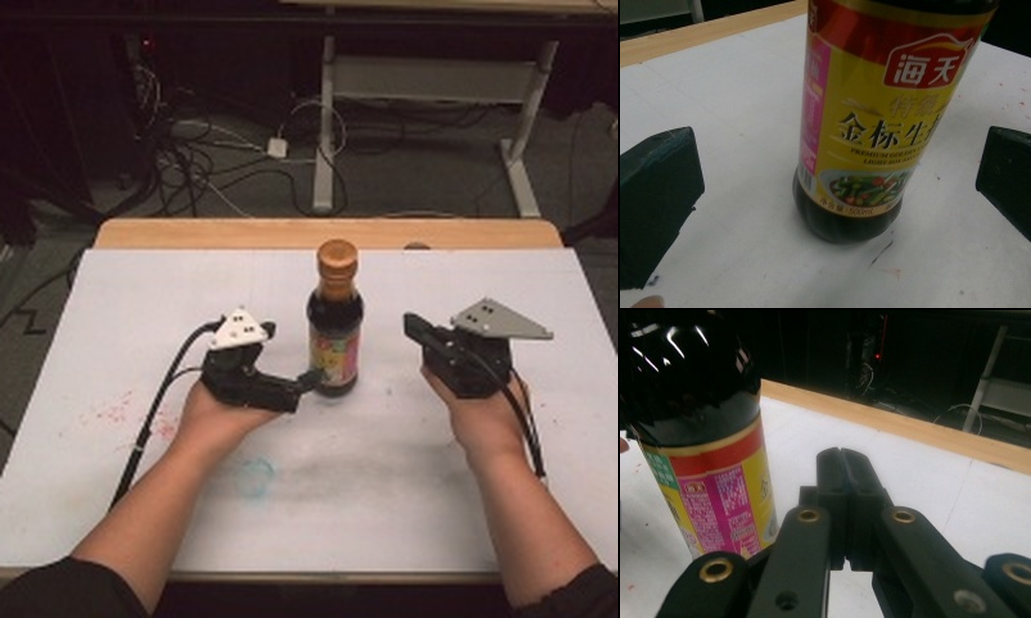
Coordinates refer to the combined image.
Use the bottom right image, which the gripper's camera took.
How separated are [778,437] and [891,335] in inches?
66.21

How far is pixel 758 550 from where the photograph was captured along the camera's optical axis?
0.172 metres

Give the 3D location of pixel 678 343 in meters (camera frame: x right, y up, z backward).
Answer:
(-0.054, 0.045, -0.100)

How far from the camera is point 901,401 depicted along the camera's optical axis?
1.927 meters

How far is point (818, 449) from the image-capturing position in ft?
1.155

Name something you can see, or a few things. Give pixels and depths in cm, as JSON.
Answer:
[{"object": "bottle", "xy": [696, 439], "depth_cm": 11.6}]

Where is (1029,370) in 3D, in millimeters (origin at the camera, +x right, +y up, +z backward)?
(981, 449, -1364)

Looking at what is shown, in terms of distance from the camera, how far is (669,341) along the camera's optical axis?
0.325 feet

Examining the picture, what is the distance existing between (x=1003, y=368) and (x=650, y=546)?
1630 millimetres

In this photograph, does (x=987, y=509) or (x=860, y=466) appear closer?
(x=860, y=466)

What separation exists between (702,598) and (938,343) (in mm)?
1754

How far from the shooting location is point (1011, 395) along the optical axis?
1.380 meters

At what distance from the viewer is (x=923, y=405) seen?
177.7cm

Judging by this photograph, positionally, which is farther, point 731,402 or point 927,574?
point 731,402

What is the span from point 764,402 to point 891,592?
433 mm

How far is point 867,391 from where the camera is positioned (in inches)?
75.09

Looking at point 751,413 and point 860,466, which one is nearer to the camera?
point 860,466

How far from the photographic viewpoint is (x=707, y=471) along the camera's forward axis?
0.414 ft
